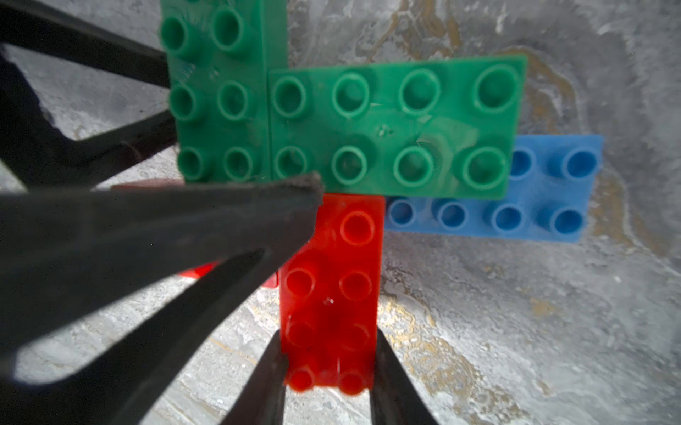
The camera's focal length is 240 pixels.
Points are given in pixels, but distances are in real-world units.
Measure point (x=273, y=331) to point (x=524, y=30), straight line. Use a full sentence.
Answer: In the real scene, point (x=273, y=331) and point (x=524, y=30) are separated by 167 millimetres, point to point.
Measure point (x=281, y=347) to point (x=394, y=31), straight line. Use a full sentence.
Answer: In the real scene, point (x=281, y=347) and point (x=394, y=31) are separated by 117 millimetres, point to point.
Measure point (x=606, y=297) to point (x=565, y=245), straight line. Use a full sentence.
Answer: In the real scene, point (x=606, y=297) and point (x=565, y=245) are separated by 28 millimetres, point to point.
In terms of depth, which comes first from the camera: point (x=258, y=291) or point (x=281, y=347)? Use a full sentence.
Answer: Between point (x=258, y=291) and point (x=281, y=347), the one that comes first in depth is point (x=281, y=347).
